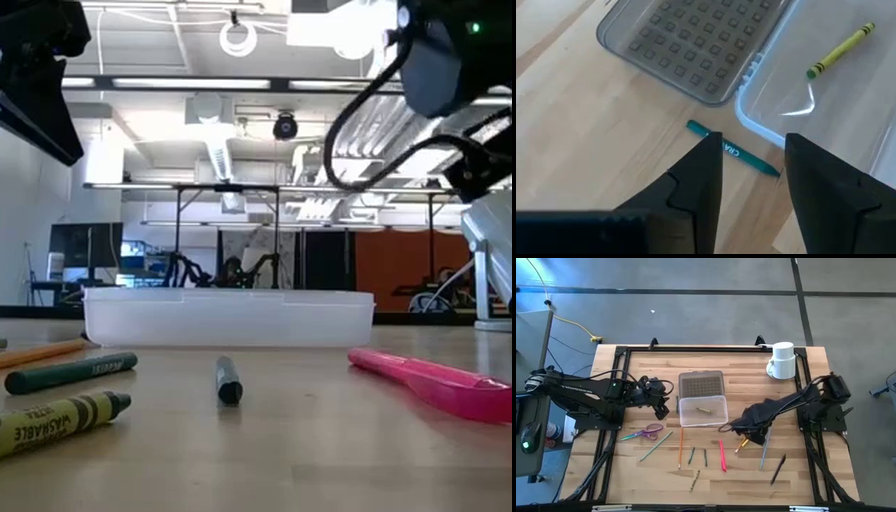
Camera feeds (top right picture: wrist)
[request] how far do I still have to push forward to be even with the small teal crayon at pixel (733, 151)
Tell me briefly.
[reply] Around 5.3 inches forward.
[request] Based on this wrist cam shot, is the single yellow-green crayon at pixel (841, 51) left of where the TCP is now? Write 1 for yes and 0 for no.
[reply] 0
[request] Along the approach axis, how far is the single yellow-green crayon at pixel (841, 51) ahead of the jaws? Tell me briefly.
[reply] Roughly 7.4 inches.
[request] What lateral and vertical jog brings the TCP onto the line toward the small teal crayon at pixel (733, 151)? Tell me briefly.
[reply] You'd go 0.3 inches to the left and 3.1 inches down.
